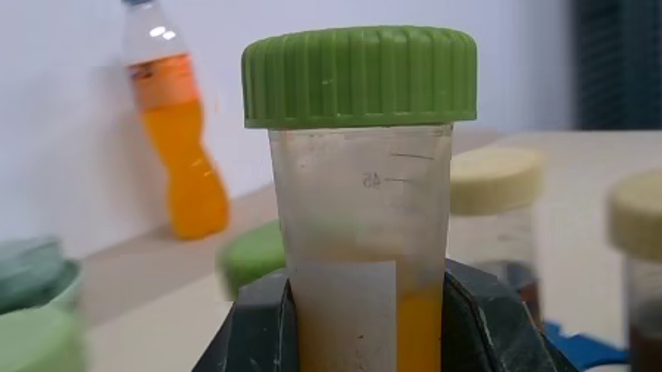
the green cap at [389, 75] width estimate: 12 mm
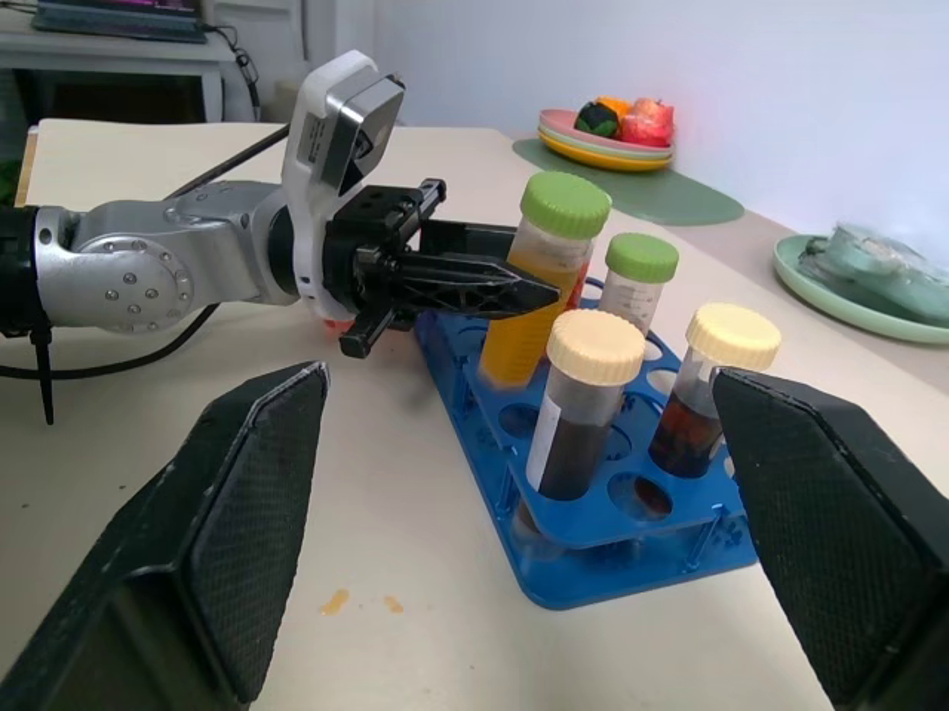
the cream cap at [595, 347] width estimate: 33 mm
